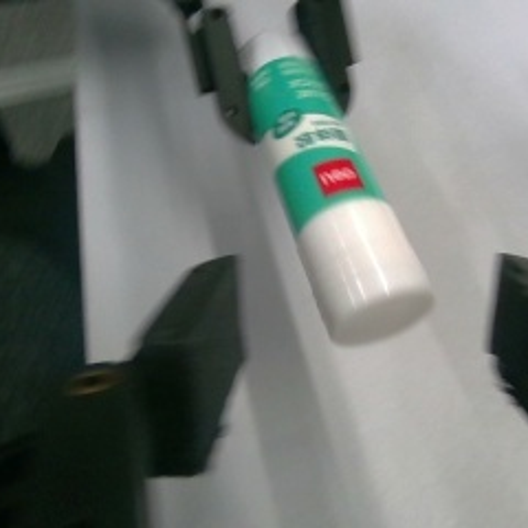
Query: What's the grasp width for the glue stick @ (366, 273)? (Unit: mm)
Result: about 24 millimeters
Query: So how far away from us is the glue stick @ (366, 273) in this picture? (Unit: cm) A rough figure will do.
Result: about 11 centimeters
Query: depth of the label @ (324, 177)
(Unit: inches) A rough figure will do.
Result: about 5 inches
